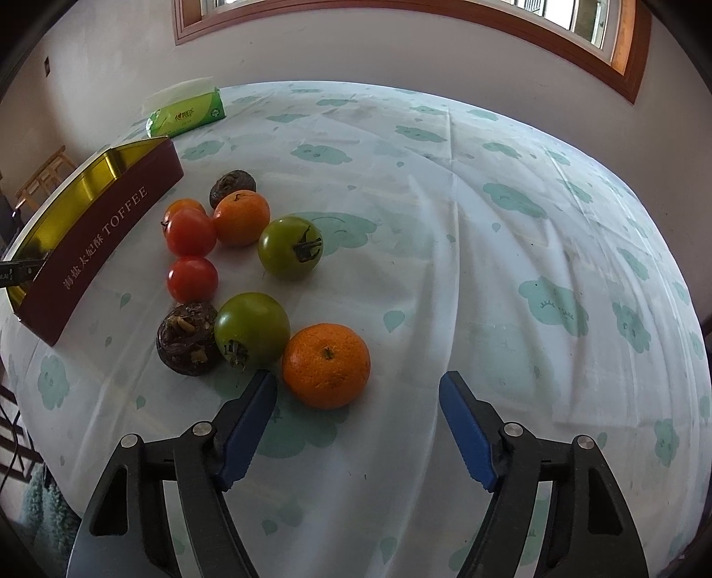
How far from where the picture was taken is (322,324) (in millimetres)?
119

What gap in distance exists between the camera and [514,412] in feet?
0.389

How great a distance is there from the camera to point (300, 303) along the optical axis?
153 millimetres

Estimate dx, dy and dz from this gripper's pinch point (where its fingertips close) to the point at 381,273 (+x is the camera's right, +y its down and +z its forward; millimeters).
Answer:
(14, -53, 37)

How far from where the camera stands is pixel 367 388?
12.7cm

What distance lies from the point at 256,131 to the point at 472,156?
0.273 metres

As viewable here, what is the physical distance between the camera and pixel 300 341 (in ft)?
0.366

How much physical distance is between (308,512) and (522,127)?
2.079 feet

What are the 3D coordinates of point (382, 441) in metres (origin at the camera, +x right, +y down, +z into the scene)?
(0.012, 0.064, 0.113)

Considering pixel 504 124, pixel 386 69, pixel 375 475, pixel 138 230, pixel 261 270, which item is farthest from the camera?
pixel 386 69

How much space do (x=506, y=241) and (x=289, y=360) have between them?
0.573 ft

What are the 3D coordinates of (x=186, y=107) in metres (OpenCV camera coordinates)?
(-0.270, -0.307, 0.289)

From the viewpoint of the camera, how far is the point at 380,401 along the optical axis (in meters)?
0.124

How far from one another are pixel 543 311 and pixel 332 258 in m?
0.145

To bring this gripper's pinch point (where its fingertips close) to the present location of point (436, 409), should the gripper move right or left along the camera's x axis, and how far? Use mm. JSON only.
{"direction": "right", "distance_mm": 37}

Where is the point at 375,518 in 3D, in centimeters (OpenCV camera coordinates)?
(0.8, 9.5, 9.2)

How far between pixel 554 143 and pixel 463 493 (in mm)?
604

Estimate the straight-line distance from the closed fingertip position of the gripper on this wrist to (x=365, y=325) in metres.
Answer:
0.029

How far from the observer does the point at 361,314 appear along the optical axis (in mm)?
150

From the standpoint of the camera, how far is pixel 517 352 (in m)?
0.138

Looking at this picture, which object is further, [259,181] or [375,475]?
[259,181]

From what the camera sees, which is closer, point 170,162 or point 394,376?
point 394,376

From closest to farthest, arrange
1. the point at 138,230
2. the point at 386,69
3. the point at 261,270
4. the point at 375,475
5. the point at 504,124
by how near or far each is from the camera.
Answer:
the point at 375,475 < the point at 261,270 < the point at 138,230 < the point at 504,124 < the point at 386,69

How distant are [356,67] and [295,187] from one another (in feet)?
2.210

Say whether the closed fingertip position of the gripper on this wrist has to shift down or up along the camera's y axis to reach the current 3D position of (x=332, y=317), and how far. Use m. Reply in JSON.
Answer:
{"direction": "up", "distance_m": 0.028}

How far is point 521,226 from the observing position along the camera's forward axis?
0.660 ft

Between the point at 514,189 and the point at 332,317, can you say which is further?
the point at 514,189
